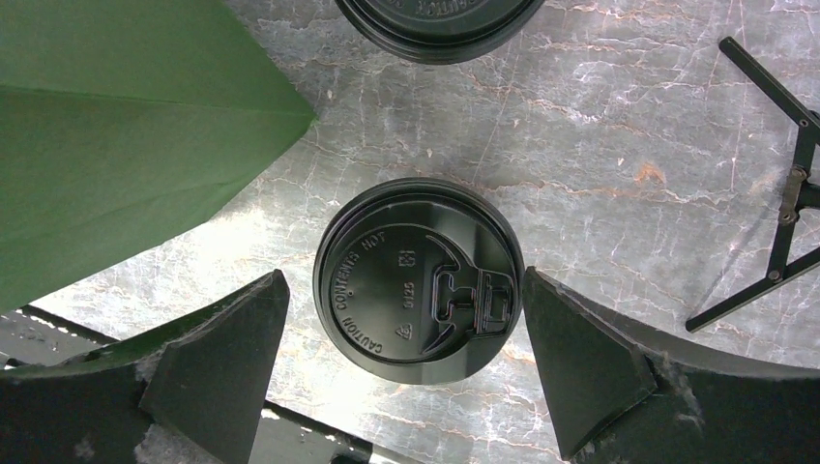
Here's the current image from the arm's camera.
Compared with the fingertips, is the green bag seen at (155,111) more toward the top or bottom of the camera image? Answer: top
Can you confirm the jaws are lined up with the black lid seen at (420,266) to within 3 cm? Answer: yes
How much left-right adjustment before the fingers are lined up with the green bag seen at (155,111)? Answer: 6.4 cm to the left
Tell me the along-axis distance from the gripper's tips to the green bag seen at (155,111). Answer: about 1.2 cm
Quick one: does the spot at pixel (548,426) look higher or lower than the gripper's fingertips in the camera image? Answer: lower
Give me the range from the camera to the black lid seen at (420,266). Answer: about 16.4 cm
